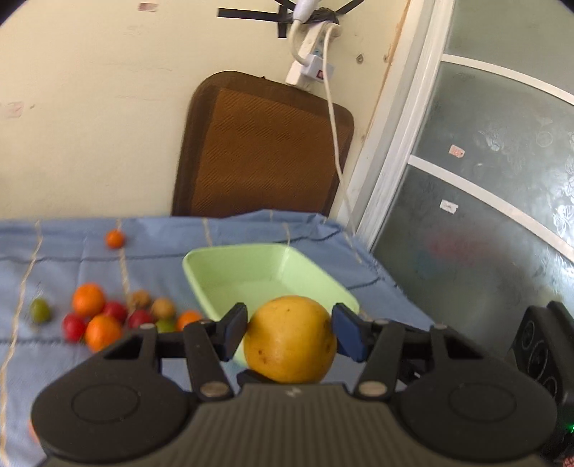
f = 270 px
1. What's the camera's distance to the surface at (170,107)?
The camera is 36.2 cm from the surface at (170,107).
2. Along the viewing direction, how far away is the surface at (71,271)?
I'd say 27.4 cm.
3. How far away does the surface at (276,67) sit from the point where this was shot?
It's roughly 41.6 cm from the lens.
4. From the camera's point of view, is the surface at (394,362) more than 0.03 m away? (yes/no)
Yes
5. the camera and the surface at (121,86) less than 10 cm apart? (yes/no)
No
